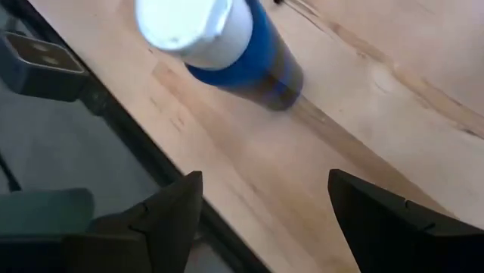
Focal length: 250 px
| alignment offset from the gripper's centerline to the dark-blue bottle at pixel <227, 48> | Left: 1.6 cm; up: 5.5 cm. |
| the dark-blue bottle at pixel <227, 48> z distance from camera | 7.0 cm. |
